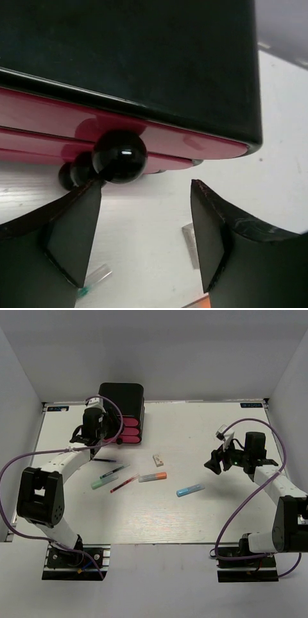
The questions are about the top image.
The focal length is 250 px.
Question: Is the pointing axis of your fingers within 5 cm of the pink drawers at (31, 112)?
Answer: Nope

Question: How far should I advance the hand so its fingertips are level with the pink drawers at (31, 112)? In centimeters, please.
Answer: 0.6 cm

